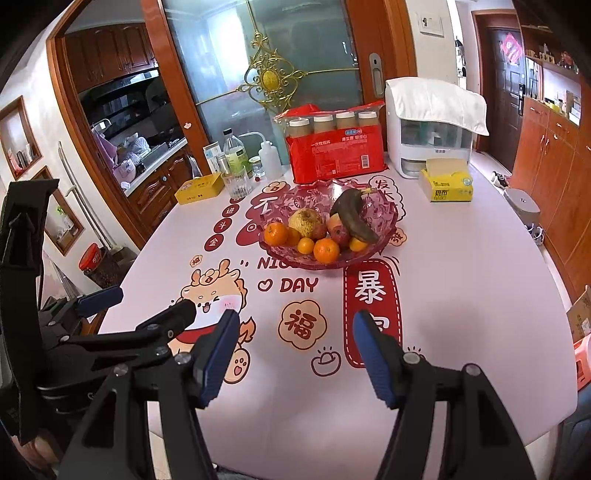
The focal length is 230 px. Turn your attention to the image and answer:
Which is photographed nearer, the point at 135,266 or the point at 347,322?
the point at 347,322

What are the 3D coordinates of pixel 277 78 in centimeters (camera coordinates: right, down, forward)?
(-6.0, -57.9, 57.5)

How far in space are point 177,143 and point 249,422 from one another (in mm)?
2165

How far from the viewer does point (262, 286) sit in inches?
16.89

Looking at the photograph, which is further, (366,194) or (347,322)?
(366,194)

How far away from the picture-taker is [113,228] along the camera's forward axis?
1179 millimetres

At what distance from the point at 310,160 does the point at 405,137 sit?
275 millimetres

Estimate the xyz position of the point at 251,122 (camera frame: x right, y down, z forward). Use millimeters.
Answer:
(-164, -481, 715)

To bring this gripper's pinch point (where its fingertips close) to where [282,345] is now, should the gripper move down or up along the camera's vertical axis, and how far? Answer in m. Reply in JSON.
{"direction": "down", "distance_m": 0.108}

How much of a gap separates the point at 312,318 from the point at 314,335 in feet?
0.10

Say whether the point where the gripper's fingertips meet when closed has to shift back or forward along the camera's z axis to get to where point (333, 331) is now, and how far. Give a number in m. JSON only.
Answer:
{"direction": "forward", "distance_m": 0.209}

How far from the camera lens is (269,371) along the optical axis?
310mm

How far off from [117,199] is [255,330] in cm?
129.6

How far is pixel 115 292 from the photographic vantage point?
6.50 inches

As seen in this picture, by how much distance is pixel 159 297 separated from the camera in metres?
0.46

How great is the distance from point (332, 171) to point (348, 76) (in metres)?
0.35

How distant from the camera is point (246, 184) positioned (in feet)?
2.21

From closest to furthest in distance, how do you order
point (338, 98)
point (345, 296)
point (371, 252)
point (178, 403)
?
point (178, 403), point (371, 252), point (345, 296), point (338, 98)

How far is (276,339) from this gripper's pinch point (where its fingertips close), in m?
0.24

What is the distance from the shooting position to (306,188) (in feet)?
1.71

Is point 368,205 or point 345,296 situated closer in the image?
point 345,296

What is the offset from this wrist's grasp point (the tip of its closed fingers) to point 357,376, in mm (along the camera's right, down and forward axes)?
(86, 138, 151)

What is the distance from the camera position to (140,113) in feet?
5.12

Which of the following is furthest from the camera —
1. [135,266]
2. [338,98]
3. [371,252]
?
[338,98]

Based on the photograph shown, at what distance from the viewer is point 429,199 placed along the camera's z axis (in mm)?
500

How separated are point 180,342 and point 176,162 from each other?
1771 millimetres

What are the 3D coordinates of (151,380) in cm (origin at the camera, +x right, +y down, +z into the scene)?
(-5.5, 4.8, 6.3)
